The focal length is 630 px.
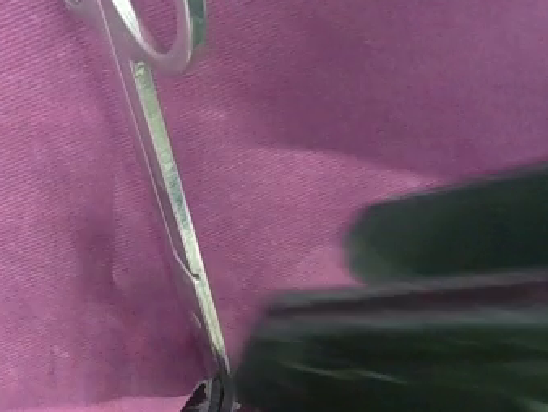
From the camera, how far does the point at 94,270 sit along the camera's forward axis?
5.14 inches

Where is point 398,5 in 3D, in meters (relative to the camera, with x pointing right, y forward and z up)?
(0.023, 0.124, 0.037)

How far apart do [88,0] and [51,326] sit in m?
0.067

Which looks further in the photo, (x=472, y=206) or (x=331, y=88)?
(x=331, y=88)

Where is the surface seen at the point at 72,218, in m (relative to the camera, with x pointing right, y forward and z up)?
(-0.040, 0.125, -0.003)

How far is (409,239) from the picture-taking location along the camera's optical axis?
0.324 ft

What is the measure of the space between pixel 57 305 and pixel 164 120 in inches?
1.81

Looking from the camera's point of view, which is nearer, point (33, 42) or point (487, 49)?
point (33, 42)

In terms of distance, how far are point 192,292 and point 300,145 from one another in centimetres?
4.0

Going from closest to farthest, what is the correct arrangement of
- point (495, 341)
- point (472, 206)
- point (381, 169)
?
point (495, 341)
point (472, 206)
point (381, 169)

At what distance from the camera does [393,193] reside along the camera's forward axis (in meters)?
0.140

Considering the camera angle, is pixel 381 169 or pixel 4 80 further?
pixel 381 169

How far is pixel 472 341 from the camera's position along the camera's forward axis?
0.193 feet

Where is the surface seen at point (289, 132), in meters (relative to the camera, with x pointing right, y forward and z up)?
(0.003, 0.129, 0.014)

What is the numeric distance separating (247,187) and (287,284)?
26 millimetres

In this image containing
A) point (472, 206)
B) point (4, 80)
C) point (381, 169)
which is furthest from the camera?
point (381, 169)

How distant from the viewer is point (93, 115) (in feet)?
0.389

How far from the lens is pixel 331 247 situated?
14.1 centimetres

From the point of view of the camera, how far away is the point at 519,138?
0.464 ft

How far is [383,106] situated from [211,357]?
6.8 cm

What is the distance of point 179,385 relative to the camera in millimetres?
147

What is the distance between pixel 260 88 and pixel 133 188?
0.103ft

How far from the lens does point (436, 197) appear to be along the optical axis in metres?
0.096
